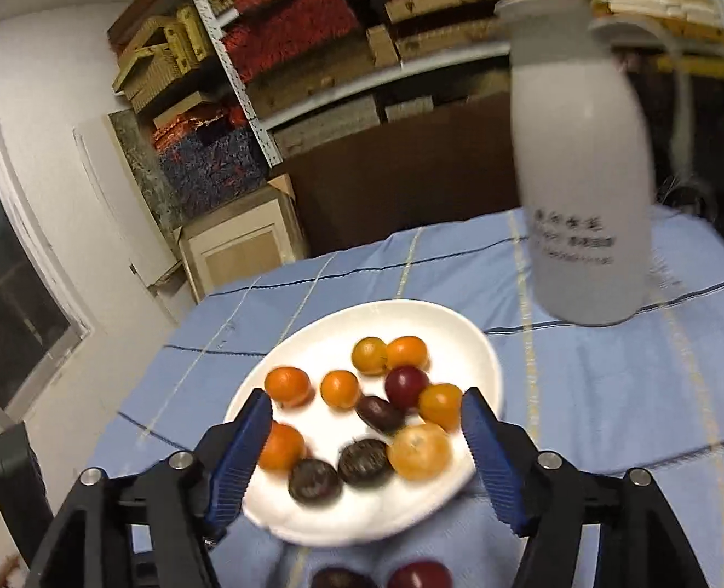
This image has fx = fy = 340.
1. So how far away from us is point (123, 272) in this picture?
1.170 m
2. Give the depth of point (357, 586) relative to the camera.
0.144 m
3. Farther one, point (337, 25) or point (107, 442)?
point (337, 25)
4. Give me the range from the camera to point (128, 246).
1.195 m
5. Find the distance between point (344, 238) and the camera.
1.198 m
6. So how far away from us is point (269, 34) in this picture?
0.785 m
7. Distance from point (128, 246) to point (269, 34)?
1.018 m
